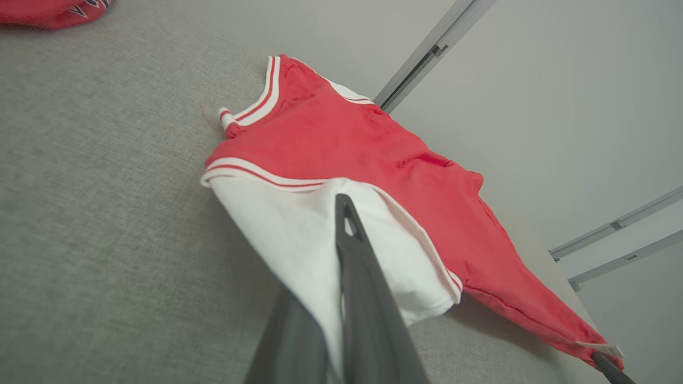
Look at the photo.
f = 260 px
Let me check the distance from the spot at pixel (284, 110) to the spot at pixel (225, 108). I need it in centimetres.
Just about 5.6 cm.
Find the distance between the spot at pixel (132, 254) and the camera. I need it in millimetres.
The camera is 121 mm from the spot at pixel (132, 254).
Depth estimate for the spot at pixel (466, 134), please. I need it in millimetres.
That's 793 mm.
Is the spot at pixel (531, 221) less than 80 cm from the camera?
No.
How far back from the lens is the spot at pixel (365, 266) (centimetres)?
It's roughly 7.3 cm from the lens.
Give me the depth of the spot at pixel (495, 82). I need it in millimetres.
It's roughly 682 mm from the lens.
